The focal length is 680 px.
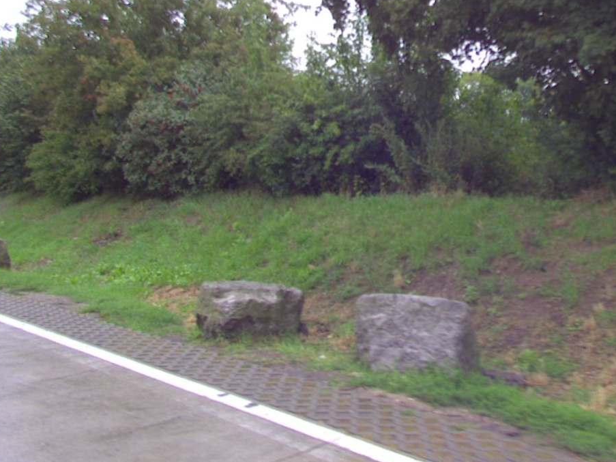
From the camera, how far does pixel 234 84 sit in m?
14.4

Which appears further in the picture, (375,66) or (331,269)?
(375,66)

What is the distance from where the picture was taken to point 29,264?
15252 millimetres

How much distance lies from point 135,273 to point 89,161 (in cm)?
593

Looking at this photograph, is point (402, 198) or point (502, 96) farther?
point (502, 96)

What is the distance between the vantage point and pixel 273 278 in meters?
9.90

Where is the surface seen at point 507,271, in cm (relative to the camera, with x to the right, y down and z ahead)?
(235, 47, 788)

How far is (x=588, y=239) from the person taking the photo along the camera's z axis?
773cm

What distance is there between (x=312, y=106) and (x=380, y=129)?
1.54m

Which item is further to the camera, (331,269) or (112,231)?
(112,231)

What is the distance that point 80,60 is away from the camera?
1878cm

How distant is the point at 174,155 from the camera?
15218mm

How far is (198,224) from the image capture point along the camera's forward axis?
13.7m

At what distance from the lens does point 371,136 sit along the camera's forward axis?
12.4 m

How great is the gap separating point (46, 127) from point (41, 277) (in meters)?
9.45

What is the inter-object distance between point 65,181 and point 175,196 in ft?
11.1

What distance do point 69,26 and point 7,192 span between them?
655cm

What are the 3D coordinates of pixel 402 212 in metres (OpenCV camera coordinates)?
(1.45, -0.27, 10.26)

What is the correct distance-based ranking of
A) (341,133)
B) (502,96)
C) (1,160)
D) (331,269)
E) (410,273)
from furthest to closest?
(1,160) → (502,96) → (341,133) → (331,269) → (410,273)

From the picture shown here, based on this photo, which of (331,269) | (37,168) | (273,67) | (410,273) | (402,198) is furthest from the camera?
(37,168)

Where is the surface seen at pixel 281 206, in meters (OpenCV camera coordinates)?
(-0.46, -0.44, 12.57)

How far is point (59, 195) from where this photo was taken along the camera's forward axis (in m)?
19.9

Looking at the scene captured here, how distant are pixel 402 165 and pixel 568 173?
2.99 metres
